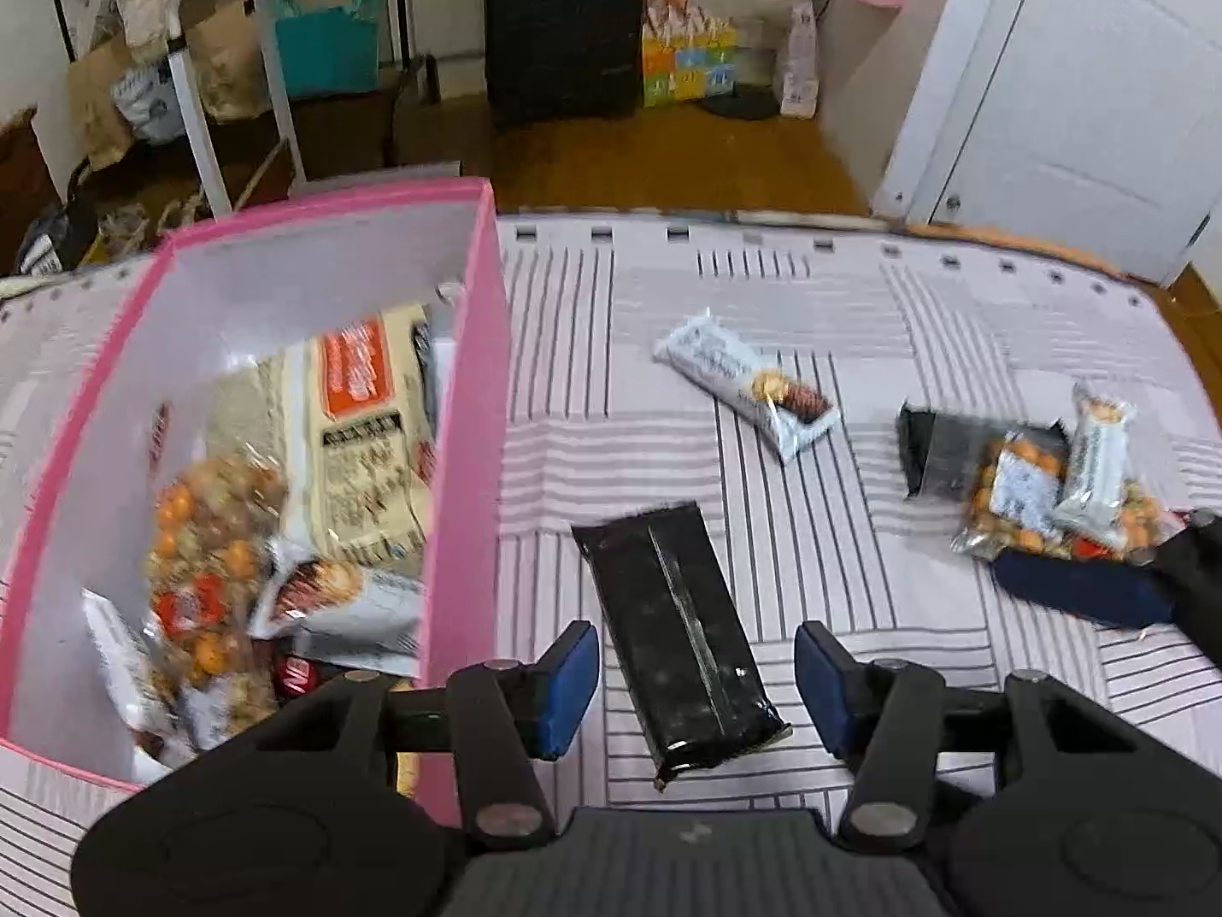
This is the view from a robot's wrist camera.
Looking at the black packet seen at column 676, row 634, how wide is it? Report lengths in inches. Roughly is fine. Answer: 2 in
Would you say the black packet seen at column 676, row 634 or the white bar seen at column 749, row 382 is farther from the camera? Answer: the white bar
